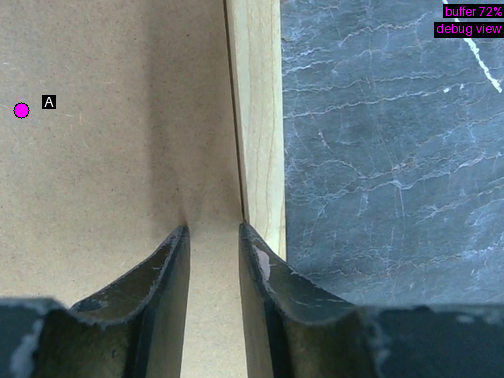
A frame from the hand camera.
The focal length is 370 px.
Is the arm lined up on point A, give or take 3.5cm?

No

